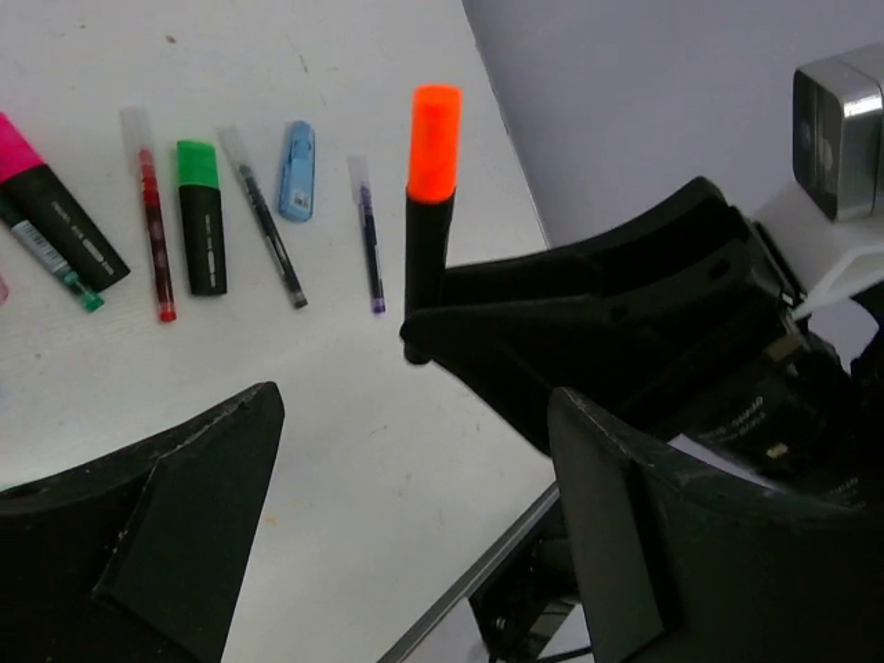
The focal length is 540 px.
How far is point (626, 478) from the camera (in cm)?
8.7
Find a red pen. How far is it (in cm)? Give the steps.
Location: (136, 130)
Edge pixels: (132, 106), (168, 321)
Size in pixels = sqrt((168 - 132)^2 + (321 - 106)^2) = 218 px
Physical size ≈ 14.6 cm
Depth = focal length * physical size / size in pixels = 540 * 14.6 / 218 = 36.2 cm
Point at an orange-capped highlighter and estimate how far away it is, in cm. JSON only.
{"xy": [434, 111], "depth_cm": 16.8}
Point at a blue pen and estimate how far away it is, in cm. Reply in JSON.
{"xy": [357, 165], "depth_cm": 48.1}
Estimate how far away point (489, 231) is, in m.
0.60
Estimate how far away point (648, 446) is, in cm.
9.8
